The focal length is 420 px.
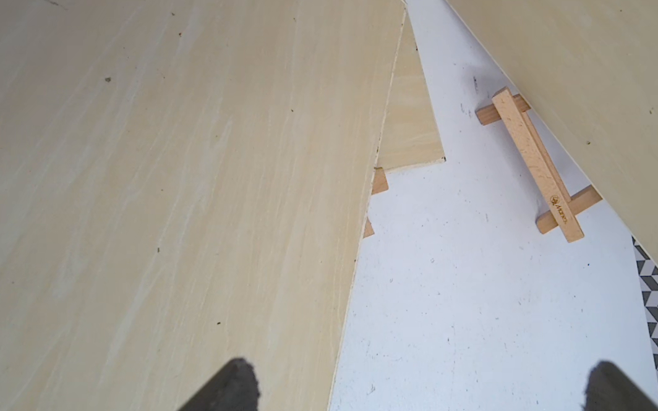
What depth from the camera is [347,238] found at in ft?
1.09

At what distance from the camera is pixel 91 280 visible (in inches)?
9.68

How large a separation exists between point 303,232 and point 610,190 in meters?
0.37

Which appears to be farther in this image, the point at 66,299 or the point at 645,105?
the point at 645,105

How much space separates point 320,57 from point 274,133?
79 mm

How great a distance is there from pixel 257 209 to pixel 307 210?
3.8 centimetres

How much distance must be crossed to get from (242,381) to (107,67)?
9.18 inches

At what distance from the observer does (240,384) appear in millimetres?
93

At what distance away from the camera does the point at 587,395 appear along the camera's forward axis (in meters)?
0.09

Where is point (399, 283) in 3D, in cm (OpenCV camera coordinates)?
(7.8, 7.7, 44.9)

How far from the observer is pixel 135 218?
26.1 cm

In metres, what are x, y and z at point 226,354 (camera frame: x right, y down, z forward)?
(-0.061, 0.084, 0.273)

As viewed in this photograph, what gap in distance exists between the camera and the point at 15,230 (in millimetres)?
231

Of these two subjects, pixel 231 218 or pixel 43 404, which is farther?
pixel 231 218

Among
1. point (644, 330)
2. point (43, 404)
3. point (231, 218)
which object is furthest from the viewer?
point (644, 330)

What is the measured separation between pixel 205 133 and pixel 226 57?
5.5 centimetres

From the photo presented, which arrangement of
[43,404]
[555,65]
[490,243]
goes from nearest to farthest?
[43,404], [555,65], [490,243]

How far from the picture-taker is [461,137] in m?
0.53

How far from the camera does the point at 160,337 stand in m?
0.26

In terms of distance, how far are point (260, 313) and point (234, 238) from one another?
0.162ft

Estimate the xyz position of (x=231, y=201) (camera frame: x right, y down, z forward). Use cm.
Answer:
(-6.3, -0.4, 29.1)

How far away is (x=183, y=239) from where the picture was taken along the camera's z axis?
0.895 ft

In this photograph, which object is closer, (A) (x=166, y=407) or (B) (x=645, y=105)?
(A) (x=166, y=407)
